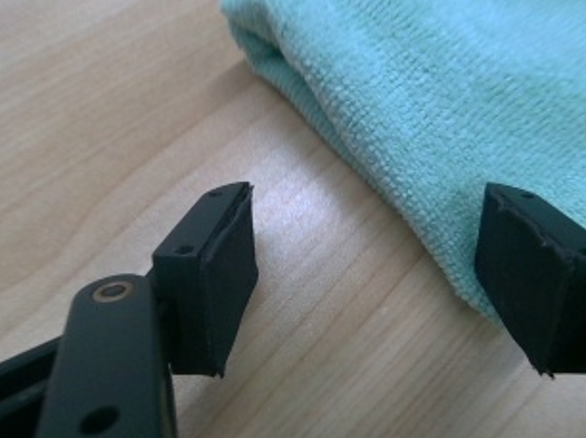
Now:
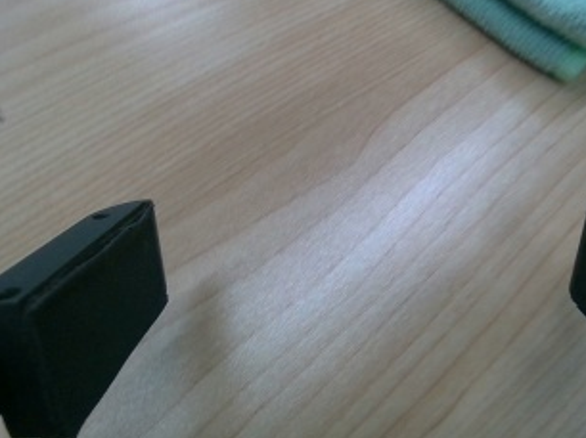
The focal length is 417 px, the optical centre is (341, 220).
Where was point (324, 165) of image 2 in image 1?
[25, 257]
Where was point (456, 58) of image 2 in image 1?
[209, 107]
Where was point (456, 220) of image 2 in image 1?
hidden
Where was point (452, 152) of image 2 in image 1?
hidden
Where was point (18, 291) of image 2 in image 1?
on the gripper
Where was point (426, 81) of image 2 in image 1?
[167, 139]
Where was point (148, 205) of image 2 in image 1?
on the gripper
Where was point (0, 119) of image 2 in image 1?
out of view
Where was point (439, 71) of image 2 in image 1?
[185, 126]
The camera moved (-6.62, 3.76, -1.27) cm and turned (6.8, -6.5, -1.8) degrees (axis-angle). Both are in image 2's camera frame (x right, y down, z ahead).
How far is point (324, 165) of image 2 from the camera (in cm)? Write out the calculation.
In image 1: (25, 257)
Lens distortion: small
Corrected for the turn = (25, 257) rotated by (-6.8, 6.5, 1.8) degrees = (88, 294)
Disparity in x = 88 - 324 = -236 px
Pixels from centre = 88 - 341 = -253 px
Depth = (focal length * move right - pixels from centre * move ahead) / disparity = (417 * (-6.62) - (-253) * (-1.27)) / (-236) = (-2760.54 - 321.31) / (-236) = -3081.85 / (-236) = 13.1 cm
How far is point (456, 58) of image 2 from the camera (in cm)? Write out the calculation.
In image 1: (209, 107)
Lens distortion: small
Corrected for the turn = (209, 107) rotated by (-6.8, 6.5, 1.8) degrees = (265, 158)
Disparity in x = 265 - 456 = -191 px
Pixels from centre = 265 - 341 = -76 px
Depth = (focal length * move right - pixels from centre * move ahead) / disparity = (417 * (-6.62) - (-76) * (-1.27)) / (-191) = (-2760.54 - 96.52) / (-191) = -2857.06 / (-191) = 15.0 cm
